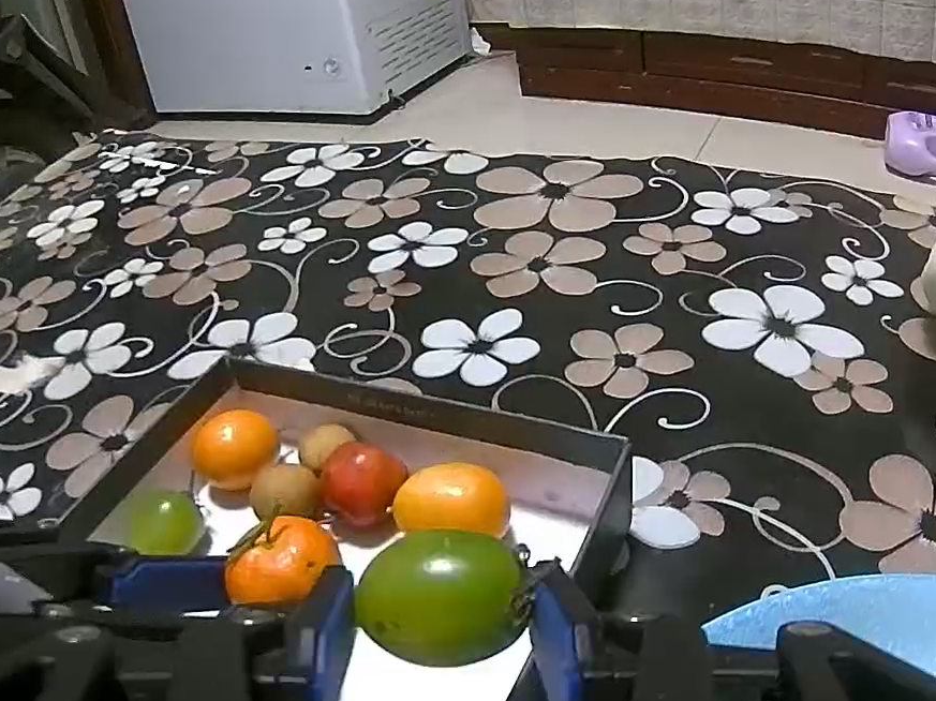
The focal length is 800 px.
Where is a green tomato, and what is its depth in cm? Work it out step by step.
Position in the image: (437, 598)
Opposite edges: (439, 531), (439, 666)
Span in the image = 666 - 531 = 135 px
Actual span ~ 2.3 cm
Distance = focal length * actual span / span in the image = 800 * 2.3 / 135 = 13.6 cm
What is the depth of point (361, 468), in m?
0.275
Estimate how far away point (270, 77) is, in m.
1.911
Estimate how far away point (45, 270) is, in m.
0.521
